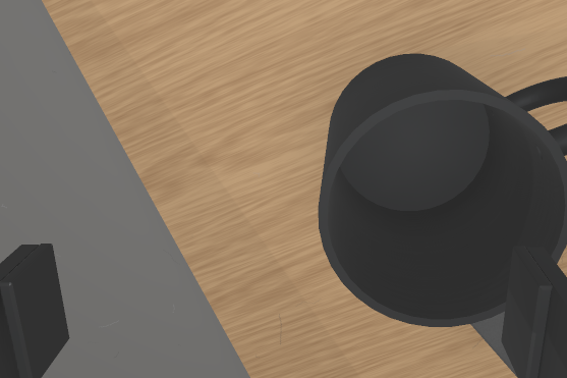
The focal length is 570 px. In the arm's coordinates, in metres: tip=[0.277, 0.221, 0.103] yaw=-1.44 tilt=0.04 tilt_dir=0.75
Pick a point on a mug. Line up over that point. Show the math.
Mug: pixel (449, 183)
Where the gripper would land: (319, 121)
Gap right in the image ≈ 0.063 m
Gap up in the image ≈ -0.030 m
Image right, in the arm's axes = (cos(yaw), sin(yaw)) = (cos(-1.44), sin(-1.44)) = (0.130, -0.991)
Image up, in the arm's axes = (-sin(yaw), cos(yaw)) = (0.991, 0.130)
Move = gap right × image right + gap up × image up = 0.063 × (0.130, -0.991) + (-0.030) × (0.991, 0.130) = (-0.022, -0.066) m
Target = tip + move = (0.277, 0.221) + (-0.022, -0.066) = (0.255, 0.155) m
Length of the move = √((-0.022)² + (-0.066)²) = 0.070 m
Lined up already (within 0.02 m)? 0.070 ≥ 0.02, so no
